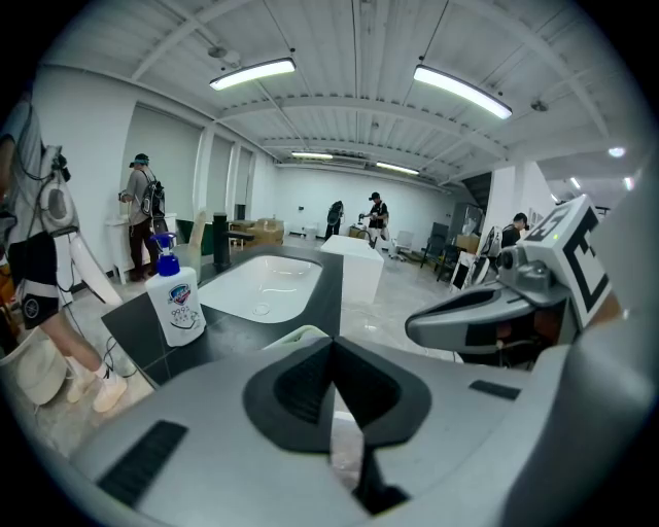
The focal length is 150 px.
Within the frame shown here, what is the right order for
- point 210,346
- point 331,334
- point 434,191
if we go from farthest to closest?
point 434,191, point 331,334, point 210,346

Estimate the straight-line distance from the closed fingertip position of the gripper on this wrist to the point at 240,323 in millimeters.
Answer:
227

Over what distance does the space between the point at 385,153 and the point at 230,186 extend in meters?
3.849

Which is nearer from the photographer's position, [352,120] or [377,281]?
[377,281]

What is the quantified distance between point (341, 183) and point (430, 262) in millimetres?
3721

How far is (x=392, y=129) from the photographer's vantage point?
233.2cm

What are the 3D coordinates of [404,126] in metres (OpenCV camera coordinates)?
(1.343, -2.479, 2.125)

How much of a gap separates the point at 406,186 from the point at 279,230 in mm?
4054

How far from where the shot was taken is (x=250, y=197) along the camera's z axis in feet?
12.954

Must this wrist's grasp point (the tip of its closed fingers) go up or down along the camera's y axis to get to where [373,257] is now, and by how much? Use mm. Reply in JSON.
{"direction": "up", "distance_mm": 95}

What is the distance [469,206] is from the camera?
3090 millimetres

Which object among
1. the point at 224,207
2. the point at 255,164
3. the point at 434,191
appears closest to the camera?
the point at 224,207

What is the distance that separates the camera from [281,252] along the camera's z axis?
733mm

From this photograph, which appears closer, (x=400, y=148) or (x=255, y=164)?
(x=400, y=148)

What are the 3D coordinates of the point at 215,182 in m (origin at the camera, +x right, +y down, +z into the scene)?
(-2.558, -1.765, 2.769)

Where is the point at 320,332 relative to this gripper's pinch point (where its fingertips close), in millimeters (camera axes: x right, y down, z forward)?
(-24, 66, 134)

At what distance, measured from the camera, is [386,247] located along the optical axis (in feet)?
16.488

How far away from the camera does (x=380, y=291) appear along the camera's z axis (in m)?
2.174

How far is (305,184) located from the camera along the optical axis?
4.768m

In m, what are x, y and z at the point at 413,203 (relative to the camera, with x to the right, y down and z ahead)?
(2.666, -1.882, 4.467)

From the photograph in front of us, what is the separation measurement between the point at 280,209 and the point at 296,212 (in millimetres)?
582

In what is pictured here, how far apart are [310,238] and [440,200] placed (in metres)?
4.487

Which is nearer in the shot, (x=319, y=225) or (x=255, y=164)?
(x=255, y=164)

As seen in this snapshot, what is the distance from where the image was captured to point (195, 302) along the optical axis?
185mm

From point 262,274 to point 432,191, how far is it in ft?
18.612

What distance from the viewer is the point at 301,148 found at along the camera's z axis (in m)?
3.727

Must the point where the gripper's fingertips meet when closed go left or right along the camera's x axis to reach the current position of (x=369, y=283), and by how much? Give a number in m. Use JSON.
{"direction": "right", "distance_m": 0.434}
